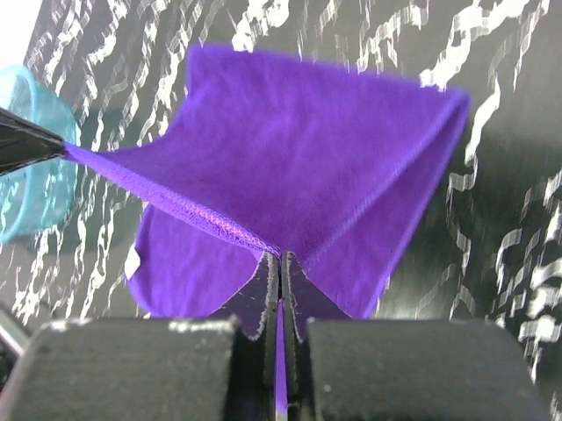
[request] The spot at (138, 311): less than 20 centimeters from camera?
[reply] no
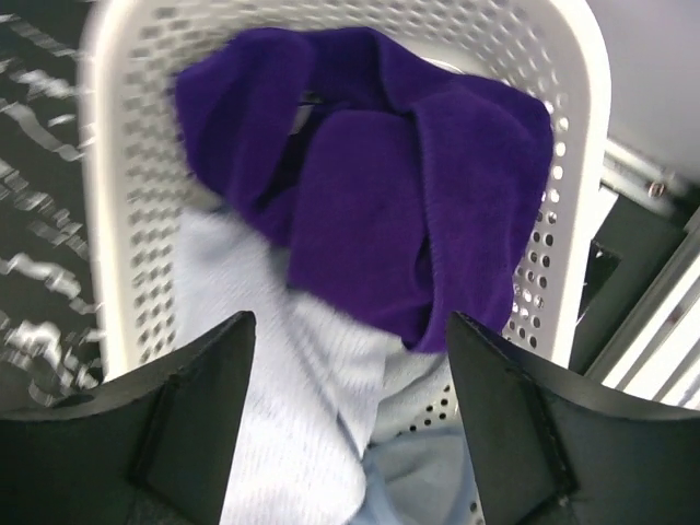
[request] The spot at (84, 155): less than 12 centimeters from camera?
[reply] no
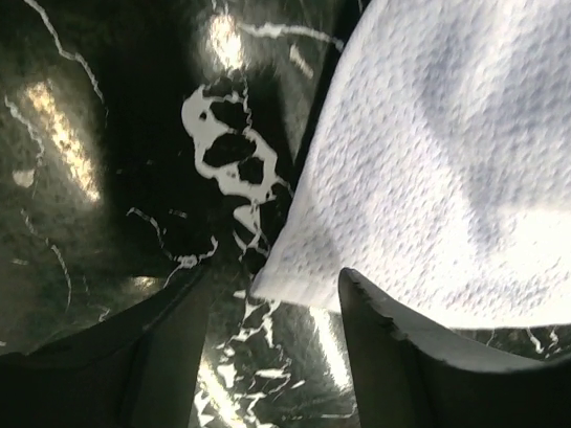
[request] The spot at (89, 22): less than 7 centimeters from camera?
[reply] no
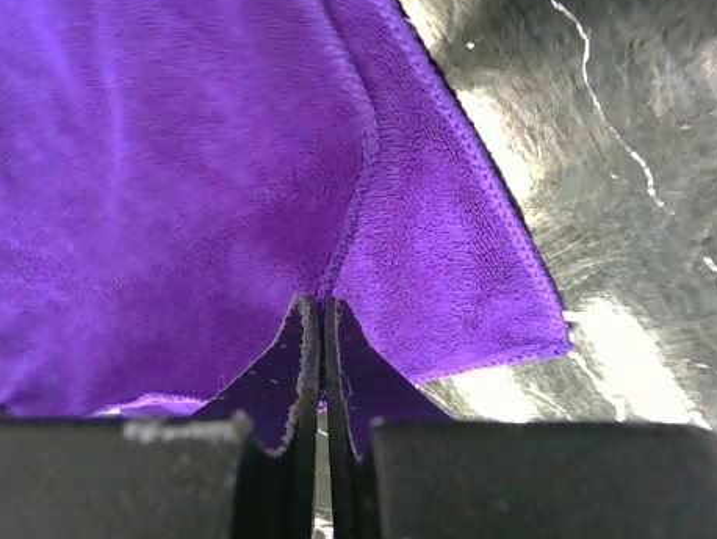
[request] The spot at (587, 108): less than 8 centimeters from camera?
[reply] no
